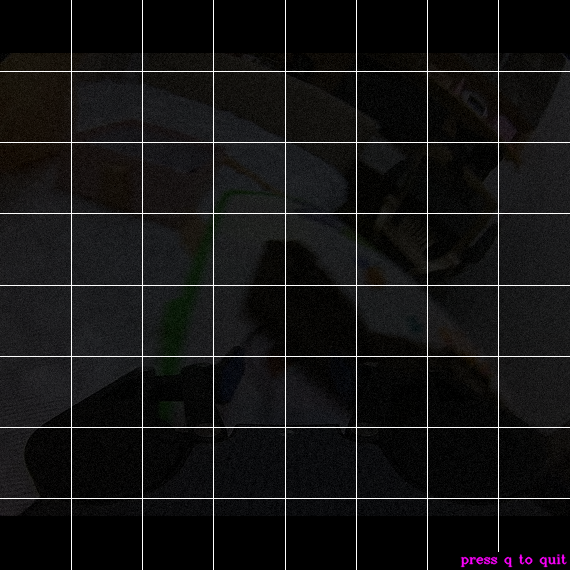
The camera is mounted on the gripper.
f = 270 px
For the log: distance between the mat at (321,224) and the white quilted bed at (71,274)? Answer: 36.3 centimeters
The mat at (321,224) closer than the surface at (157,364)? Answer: Nope
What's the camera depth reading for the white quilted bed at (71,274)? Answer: 16.6 centimeters
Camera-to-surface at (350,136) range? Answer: 107.7 centimeters
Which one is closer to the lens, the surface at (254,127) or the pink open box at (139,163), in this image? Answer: The pink open box at (139,163)
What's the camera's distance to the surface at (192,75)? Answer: 104.1 centimeters
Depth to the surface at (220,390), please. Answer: 9.2 centimeters
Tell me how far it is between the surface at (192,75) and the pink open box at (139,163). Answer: 138.2 centimeters
